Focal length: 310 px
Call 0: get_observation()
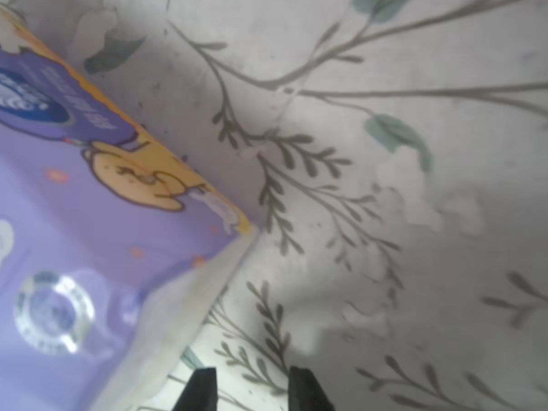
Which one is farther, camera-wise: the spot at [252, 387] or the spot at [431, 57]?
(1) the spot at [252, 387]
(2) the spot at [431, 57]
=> 1
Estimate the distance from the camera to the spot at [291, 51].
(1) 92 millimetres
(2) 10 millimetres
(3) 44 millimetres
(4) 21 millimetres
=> 1
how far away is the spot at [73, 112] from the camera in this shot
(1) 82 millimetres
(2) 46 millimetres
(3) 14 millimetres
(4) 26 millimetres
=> 1
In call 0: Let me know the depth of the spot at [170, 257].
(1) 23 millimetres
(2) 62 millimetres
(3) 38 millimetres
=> 2
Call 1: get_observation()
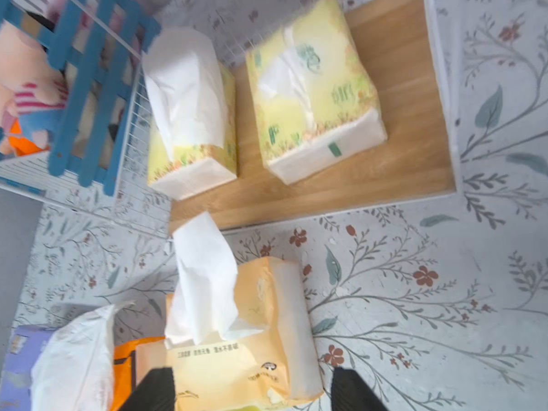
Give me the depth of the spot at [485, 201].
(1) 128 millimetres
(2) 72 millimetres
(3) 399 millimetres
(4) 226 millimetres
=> 4
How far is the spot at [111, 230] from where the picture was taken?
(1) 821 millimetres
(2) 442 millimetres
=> 2
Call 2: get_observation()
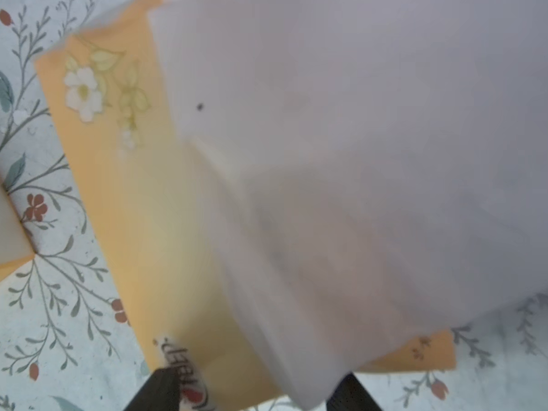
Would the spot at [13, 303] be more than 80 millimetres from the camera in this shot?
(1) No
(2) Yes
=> 2
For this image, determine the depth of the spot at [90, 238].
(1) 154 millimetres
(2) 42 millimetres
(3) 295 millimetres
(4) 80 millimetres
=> 1
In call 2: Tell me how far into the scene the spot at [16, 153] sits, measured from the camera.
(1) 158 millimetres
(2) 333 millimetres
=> 1
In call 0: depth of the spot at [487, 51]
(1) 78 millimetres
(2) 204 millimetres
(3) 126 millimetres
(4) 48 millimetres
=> 1
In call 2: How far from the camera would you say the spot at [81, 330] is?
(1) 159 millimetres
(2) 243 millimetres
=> 1
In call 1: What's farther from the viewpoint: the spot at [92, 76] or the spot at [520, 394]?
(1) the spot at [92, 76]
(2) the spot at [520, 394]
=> 1
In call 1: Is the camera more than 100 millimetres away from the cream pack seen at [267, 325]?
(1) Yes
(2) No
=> 1
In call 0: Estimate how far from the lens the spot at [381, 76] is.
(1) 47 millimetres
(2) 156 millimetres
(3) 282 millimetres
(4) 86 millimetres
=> 4
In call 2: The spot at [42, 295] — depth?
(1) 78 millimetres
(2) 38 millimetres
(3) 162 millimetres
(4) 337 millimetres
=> 3
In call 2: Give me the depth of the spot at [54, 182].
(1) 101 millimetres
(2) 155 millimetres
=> 2
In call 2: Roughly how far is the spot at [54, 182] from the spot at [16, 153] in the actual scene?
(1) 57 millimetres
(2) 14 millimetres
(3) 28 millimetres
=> 3
